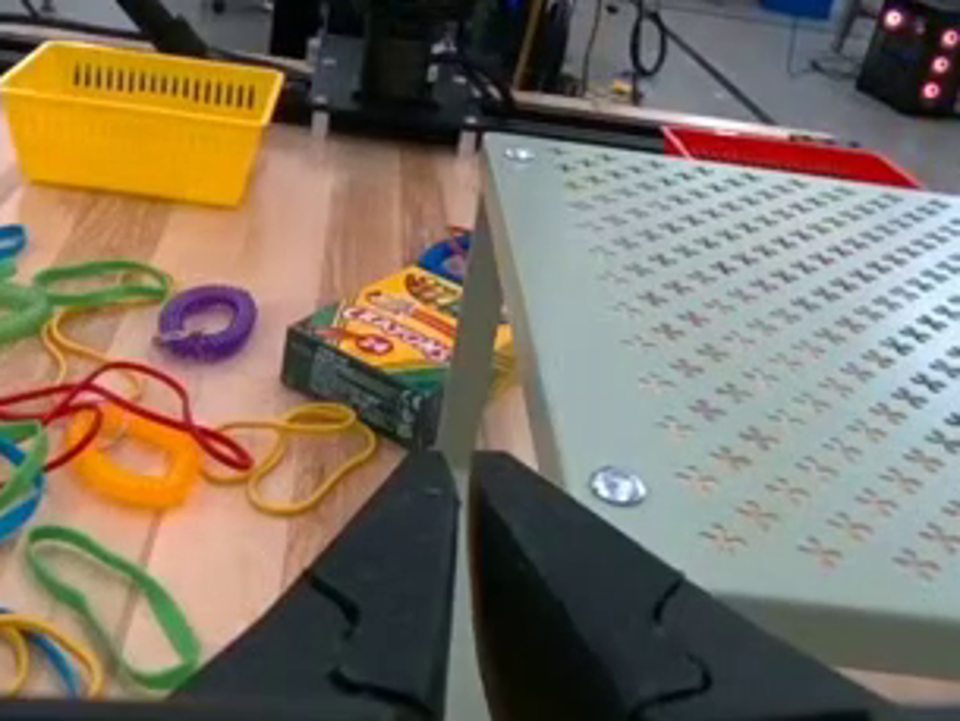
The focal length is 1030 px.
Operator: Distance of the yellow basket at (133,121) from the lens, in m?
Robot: 0.564
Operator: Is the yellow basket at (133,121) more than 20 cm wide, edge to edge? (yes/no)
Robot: no
